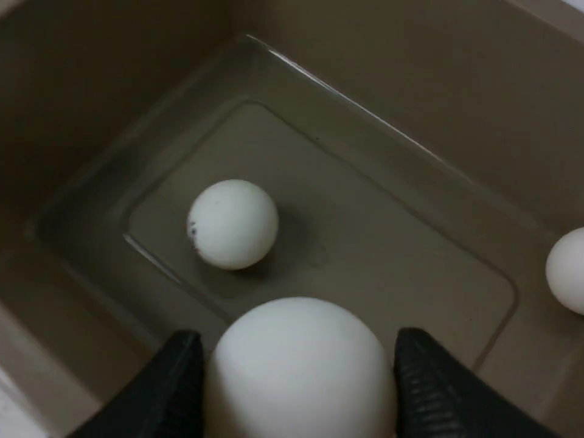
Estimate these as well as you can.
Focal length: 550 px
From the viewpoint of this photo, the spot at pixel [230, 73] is 0.33 meters away.
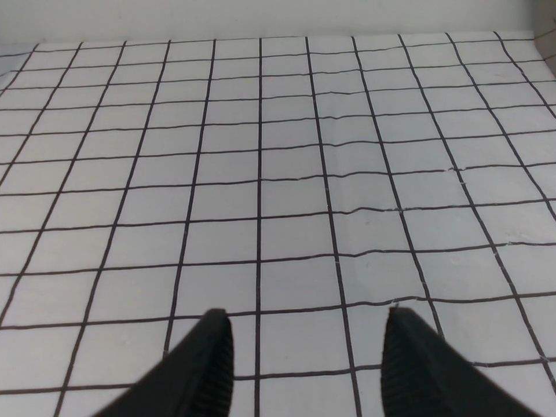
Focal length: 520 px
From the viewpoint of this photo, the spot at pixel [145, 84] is 0.48 meters away.
